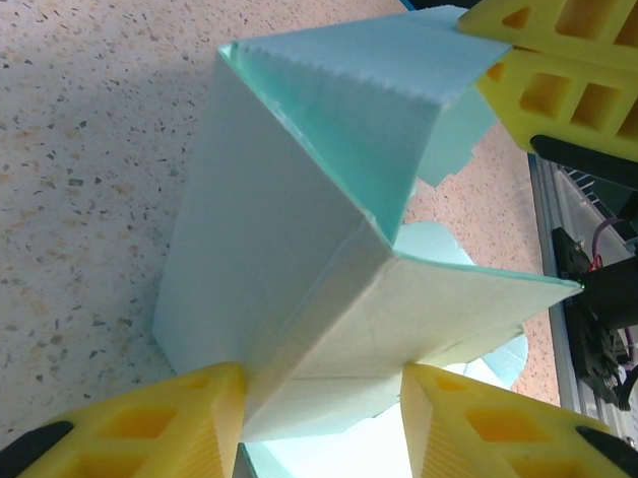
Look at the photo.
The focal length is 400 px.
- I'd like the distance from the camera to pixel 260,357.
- approximately 8.5 centimetres
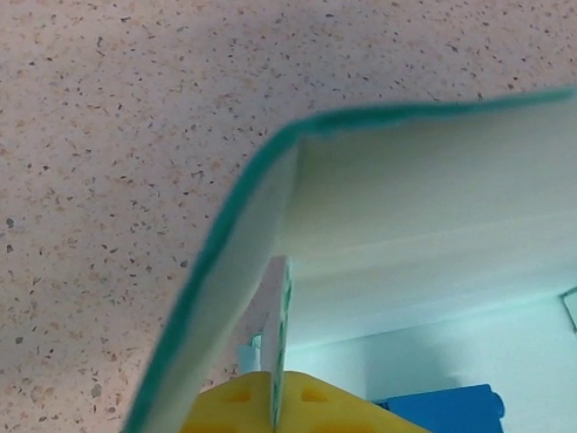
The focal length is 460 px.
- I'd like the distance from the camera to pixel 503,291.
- approximately 18.5 centimetres
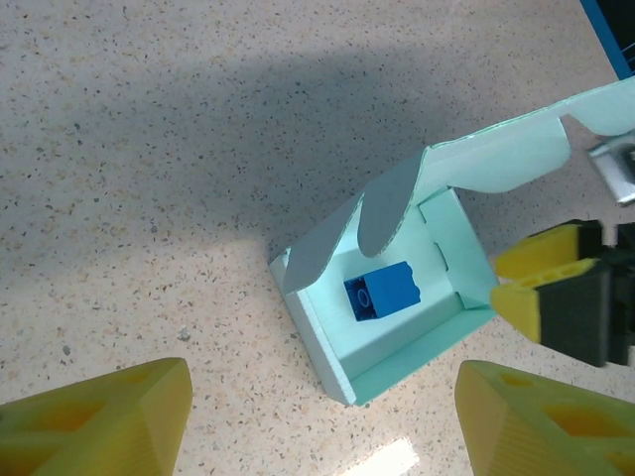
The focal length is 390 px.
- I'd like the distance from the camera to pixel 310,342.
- approximately 25.8 centimetres
